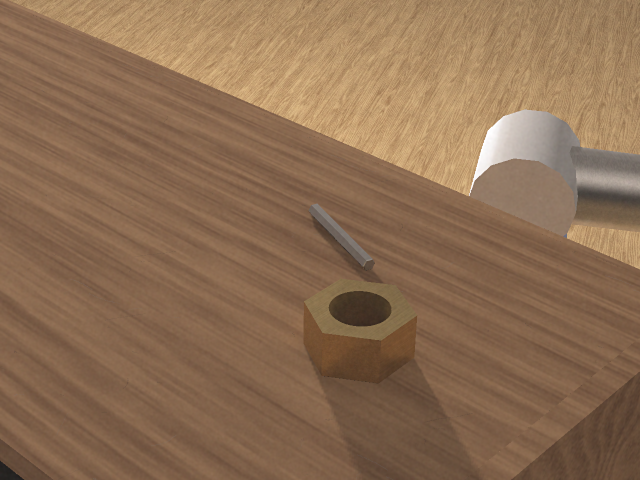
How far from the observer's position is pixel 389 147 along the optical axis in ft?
11.146

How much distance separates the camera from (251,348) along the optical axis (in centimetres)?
41.3

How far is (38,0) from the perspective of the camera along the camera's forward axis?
14.128ft

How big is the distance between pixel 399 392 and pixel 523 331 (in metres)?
0.056

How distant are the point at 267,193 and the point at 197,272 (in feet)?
0.209

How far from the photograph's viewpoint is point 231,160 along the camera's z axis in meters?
0.527

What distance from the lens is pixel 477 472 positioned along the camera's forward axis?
1.188 feet

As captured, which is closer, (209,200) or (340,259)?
(340,259)

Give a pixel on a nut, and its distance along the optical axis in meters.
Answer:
[356, 343], 0.391 meters

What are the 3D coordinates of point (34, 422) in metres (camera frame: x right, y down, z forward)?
(-0.086, 0.055, 0.379)

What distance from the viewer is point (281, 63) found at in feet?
12.715

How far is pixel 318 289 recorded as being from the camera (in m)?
0.444

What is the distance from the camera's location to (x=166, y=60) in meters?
3.880

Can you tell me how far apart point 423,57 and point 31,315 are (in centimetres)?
358.4

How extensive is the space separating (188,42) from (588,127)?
1.309 metres

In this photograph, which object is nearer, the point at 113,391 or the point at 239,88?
the point at 113,391

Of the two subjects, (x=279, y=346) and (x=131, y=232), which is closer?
(x=279, y=346)

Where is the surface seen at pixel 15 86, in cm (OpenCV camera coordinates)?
(-14.3, -7.2, 58.7)
